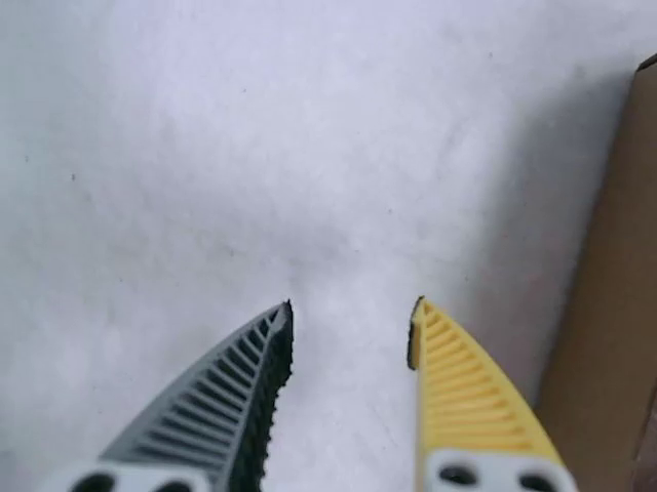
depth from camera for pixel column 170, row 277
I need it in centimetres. Pixel column 170, row 277 sits about 15 cm away.
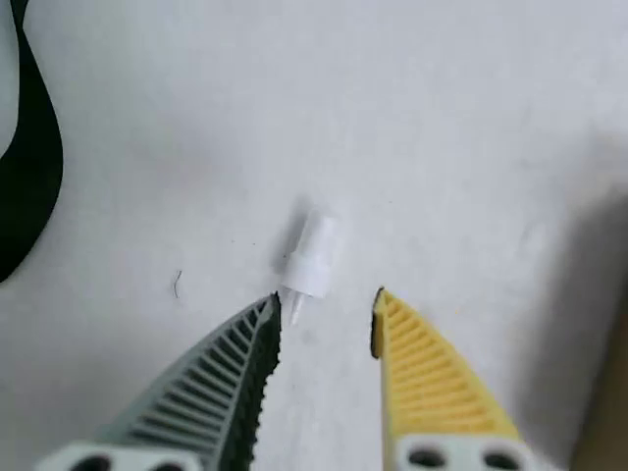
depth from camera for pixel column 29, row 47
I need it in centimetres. Pixel column 29, row 47 sits about 25 cm away.
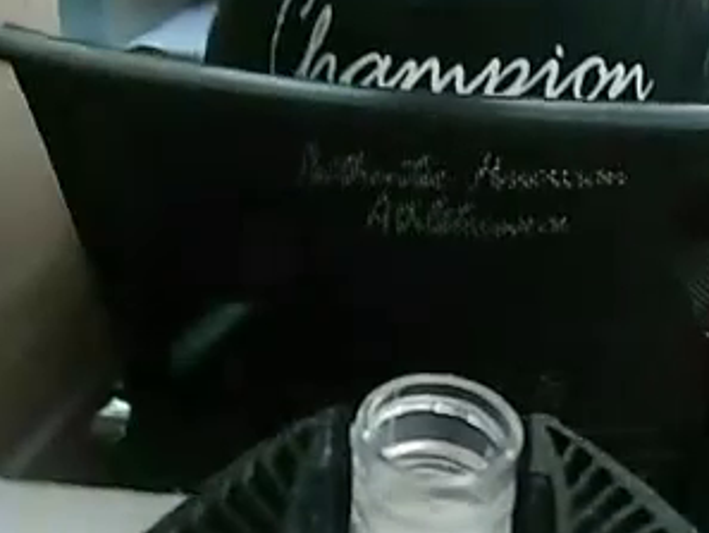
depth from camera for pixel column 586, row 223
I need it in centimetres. Pixel column 586, row 223 sits about 64 cm away.
